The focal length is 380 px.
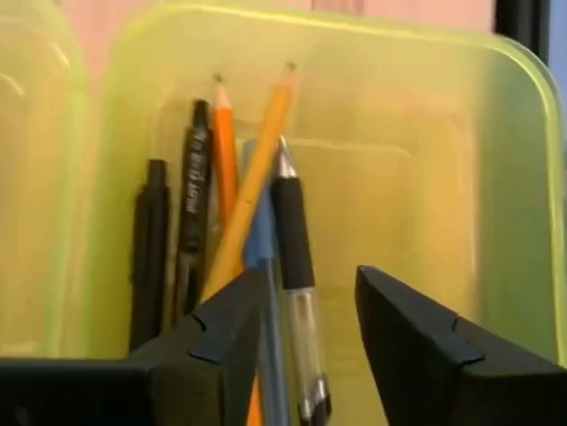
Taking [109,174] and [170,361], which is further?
[109,174]

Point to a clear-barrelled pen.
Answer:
[293,284]

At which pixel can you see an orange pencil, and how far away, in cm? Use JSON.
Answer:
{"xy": [258, 178], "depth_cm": 11.5}

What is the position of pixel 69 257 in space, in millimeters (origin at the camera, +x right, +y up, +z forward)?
(-62, -13, 106)

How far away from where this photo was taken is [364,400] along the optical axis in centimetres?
12.5

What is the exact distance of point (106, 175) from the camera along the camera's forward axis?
10.9 centimetres

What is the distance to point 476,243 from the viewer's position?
0.459 ft

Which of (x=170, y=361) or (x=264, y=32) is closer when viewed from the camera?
(x=170, y=361)

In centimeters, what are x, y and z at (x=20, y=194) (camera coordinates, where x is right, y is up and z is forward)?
(-7.7, 0.5, 10.8)

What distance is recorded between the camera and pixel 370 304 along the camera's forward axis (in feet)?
0.309

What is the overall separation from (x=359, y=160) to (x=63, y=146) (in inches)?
3.81

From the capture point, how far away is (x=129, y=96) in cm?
12.2

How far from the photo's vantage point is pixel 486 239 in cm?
14.1

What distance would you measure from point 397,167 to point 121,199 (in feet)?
0.304

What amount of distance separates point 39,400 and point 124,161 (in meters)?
0.091

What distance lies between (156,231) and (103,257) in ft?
0.057

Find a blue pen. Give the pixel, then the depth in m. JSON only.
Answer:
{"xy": [261, 241], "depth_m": 0.117}

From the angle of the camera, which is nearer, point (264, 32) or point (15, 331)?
point (15, 331)

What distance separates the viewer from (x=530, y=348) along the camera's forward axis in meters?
0.133

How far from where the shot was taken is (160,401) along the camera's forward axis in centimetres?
3.7
